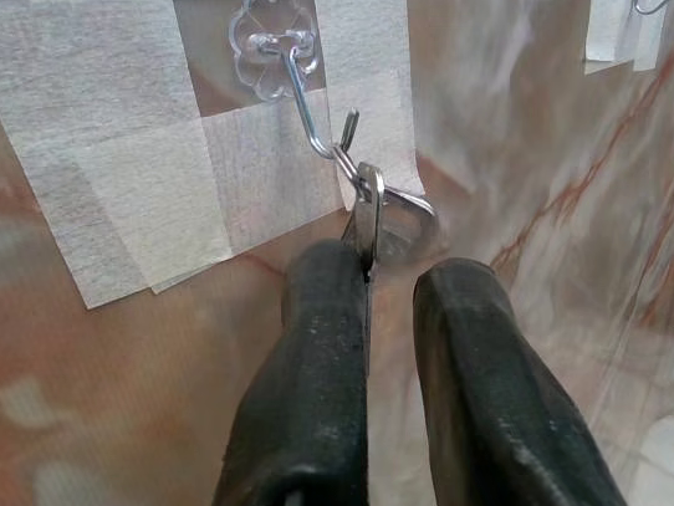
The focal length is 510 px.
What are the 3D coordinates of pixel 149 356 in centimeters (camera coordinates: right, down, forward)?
(-4.0, 2.2, 11.1)

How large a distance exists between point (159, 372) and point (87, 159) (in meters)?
0.049

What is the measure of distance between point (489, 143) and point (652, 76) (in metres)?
0.148

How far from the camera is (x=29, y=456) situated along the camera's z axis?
100 millimetres

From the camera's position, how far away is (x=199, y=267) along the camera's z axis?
11.2 centimetres

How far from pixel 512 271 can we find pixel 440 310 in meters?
0.147

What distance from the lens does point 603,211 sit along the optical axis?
0.882ft

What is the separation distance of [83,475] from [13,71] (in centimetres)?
8.1

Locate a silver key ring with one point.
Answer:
(373, 210)

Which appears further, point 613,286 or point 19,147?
point 613,286

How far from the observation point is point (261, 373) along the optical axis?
0.241ft

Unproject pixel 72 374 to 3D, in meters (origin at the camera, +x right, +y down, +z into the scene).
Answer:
(-0.052, 0.024, 0.101)

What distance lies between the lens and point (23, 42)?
0.080 m

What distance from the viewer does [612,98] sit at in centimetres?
22.9

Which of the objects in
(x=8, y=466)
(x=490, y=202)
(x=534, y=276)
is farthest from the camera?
(x=534, y=276)

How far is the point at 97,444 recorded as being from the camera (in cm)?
10.9

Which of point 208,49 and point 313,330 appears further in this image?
point 208,49

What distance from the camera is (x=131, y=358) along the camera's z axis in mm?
108
